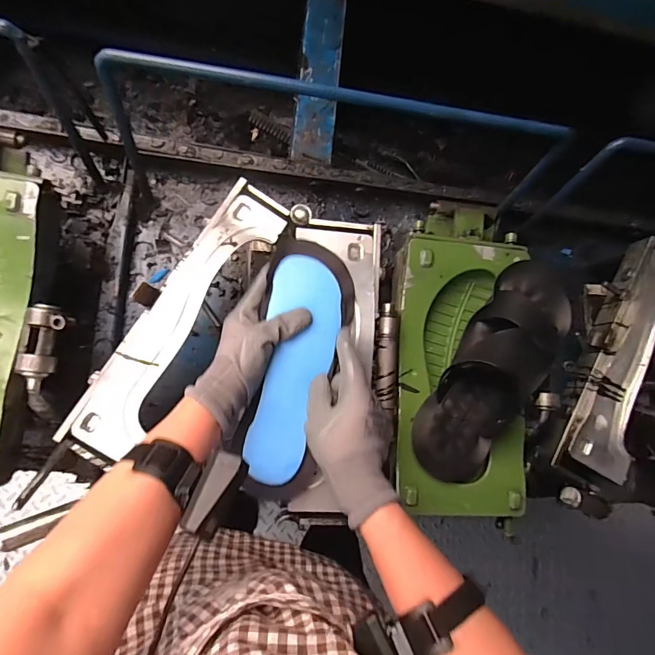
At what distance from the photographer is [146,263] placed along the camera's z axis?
0.643m

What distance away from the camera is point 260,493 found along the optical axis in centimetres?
47.3

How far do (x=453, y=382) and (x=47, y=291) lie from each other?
50.8 cm

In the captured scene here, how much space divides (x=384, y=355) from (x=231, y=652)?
0.322 metres

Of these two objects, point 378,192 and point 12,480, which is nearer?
point 12,480

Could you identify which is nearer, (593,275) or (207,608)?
(207,608)

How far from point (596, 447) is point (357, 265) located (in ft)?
1.362

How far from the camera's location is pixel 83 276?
0.621 m

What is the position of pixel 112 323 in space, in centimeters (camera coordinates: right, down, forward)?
(-31.4, -0.6, 60.6)

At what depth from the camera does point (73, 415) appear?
46.9 cm

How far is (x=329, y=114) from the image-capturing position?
0.822m

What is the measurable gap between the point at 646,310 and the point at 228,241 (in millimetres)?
595

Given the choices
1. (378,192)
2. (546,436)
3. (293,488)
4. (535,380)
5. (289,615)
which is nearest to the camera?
(289,615)

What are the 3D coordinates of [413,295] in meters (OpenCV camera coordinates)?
(0.111, -0.041, 0.539)

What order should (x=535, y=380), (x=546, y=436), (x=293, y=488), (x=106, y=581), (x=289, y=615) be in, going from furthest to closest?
(x=546, y=436) > (x=535, y=380) > (x=293, y=488) > (x=289, y=615) > (x=106, y=581)

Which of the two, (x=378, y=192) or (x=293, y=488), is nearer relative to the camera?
(x=293, y=488)

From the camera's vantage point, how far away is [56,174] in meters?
0.636

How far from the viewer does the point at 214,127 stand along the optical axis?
4.493 feet

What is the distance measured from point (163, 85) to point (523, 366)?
1.404 meters

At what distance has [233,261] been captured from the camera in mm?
663

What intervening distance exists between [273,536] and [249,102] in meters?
1.306

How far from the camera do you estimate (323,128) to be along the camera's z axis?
0.817 m

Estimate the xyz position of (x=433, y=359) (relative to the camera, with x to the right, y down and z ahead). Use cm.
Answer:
(14.5, 4.3, 56.8)
